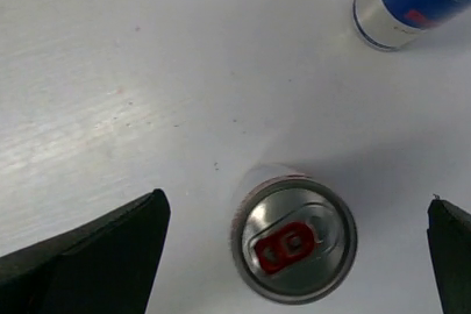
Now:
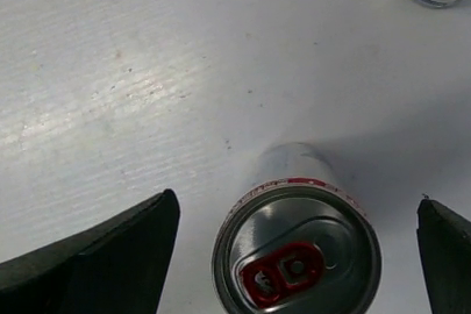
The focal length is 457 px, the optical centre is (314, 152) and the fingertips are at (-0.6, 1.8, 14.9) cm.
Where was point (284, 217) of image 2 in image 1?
[285, 204]
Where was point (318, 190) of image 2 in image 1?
[309, 182]
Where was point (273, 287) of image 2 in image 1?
[277, 258]
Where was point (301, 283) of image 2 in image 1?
[298, 253]
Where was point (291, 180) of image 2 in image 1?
[289, 176]
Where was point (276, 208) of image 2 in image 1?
[278, 197]
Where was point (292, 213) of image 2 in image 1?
[290, 200]
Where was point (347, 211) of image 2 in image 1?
[331, 197]
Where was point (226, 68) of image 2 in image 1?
[213, 100]
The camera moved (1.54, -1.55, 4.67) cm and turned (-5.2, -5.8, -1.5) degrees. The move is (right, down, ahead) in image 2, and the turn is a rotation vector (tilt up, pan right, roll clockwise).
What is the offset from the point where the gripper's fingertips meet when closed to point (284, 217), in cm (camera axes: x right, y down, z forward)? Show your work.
Same point in image 1: (285, 204)
Lens distortion: small
With the camera's turn undone = (285, 204) rotated by (5.2, 5.8, 1.5) degrees = (331, 162)
Parallax in y = 162 − 217 = -55 px
Pixels from centre = 162 − 152 = 10 px
Depth = (focal length × move down − pixels from centre × move ahead) ÷ parallax = (457 × (-1.55) − 10 × 4.67) ÷ (-55) = (-708.35 − 46.7) ÷ (-55) = -755.05 ÷ (-55) = 13.7 cm
Right of the camera = (x − centre x) × depth ÷ focal length = (284 − 314) × 13.7 ÷ 457 = -0.9 cm
Down from the camera = (y − centre y) × depth ÷ focal length = (217 − 152) × 13.7 ÷ 457 = 1.9 cm
Offset = (right, down, depth) − fingertips = (-0.9, 1.9, 13.7) − (-0.6, 1.8, 14.9) = (-0.3, 0.1, -1.2) cm
If I closed now, would that point be between the fingertips? yes
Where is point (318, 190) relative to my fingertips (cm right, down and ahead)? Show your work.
Same point in image 1: (309, 182)
Lens distortion: small
With the camera's turn undone = (309, 182) rotated by (5.2, 5.8, 1.5) degrees = (355, 141)
Parallax in y = 141 − 190 = -49 px
Pixels from centre = 141 − 152 = -11 px
Depth = (focal length × move down − pixels from centre × move ahead) ÷ parallax = (457 × (-1.55) − (-11) × 4.67) ÷ (-49) = (-708.35 − (-51.37)) ÷ (-49) = -656.98 ÷ (-49) = 13.4 cm
Right of the camera = (x − centre x) × depth ÷ focal length = (318 − 314) × 13.4 ÷ 457 = 0.1 cm
Down from the camera = (y − centre y) × depth ÷ focal length = (190 − 152) × 13.4 ÷ 457 = 1.1 cm
Offset = (right, down, depth) − fingertips = (0.1, 1.1, 13.4) − (-0.6, 1.8, 14.9) = (0.7, -0.7, -1.5) cm
If I closed now, would that point be between the fingertips? maybe
